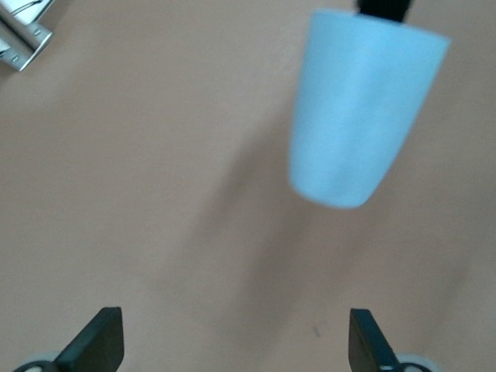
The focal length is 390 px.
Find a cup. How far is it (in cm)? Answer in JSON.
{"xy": [365, 108], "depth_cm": 30.9}
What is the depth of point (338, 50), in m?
0.301
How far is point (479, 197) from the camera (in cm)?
66.7
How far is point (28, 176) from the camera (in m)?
0.614
